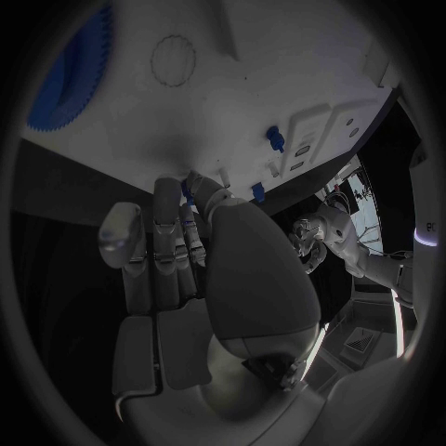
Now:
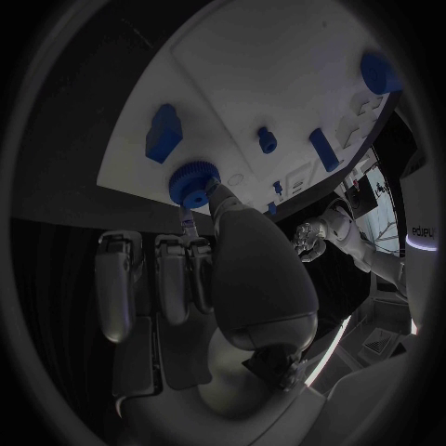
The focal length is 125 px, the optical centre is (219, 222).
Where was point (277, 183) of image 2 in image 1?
[274, 130]
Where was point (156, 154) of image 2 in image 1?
moved
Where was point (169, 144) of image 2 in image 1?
moved
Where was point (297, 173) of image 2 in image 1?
[310, 117]
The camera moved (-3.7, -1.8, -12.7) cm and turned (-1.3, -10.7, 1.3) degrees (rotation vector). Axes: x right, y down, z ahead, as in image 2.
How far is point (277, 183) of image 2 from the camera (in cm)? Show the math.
In image 1: (274, 130)
Lens distortion: too large to triangulate
Estimated depth ≈ 21.8 cm
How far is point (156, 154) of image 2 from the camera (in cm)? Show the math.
In image 1: it moved, so can't triangulate
Estimated depth ≈ 6.4 cm
